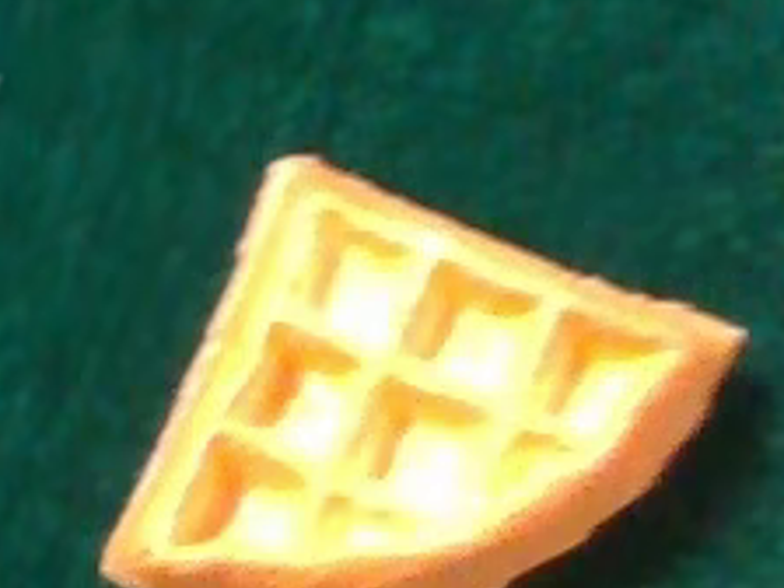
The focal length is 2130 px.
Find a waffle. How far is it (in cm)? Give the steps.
Position in the image: (418, 404)
Opposite edges: (194, 363), (597, 524)
Size in pixels = sqrt((597 - 194)^2 + (524 - 363)^2) = 434 px
Real size ≈ 7.3 cm
Distance from the camera = focal length * real size / size in pixels = 2130 * 7.3 / 434 = 35.8 cm
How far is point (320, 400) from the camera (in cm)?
37.2
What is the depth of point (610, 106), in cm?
40.9
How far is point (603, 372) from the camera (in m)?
0.37
